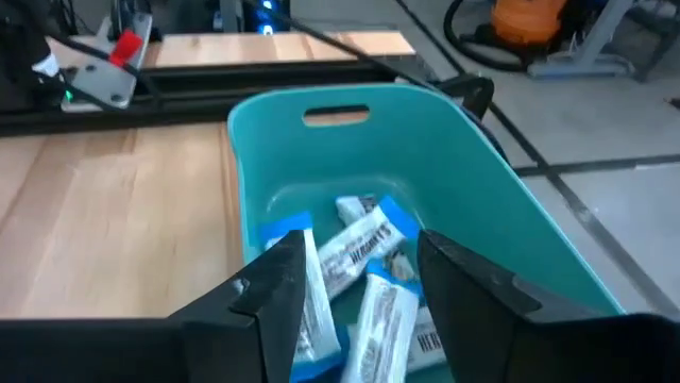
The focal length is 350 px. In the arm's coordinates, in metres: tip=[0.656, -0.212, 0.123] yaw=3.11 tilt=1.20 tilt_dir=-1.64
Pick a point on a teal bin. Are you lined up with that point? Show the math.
Teal bin: pixel (483, 202)
Going straight down, the gripper lands at: (343, 360)
Error right in the picture ≈ 0.080 m
Error up in the picture ≈ 0.077 m
Picture right, in the arm's axes = (cos(yaw), sin(yaw)) = (cos(3.11), sin(3.11)) = (-1.000, 0.032)
Picture up, in the arm's axes = (-sin(yaw), cos(yaw)) = (-0.032, -1.000)
Move = error right * picture right + error up * picture up = 0.080 * (-1.000, 0.032) + 0.077 * (-0.032, -1.000) = (-0.082, -0.074) m
Target = tip + move = (0.656, -0.212) + (-0.082, -0.074) = (0.574, -0.286) m
Distance to move = sqrt((-0.082)^2 + (-0.074)^2) = 0.110 m
Lined up (within 0.02 m)? 0.110 >= 0.02, so no
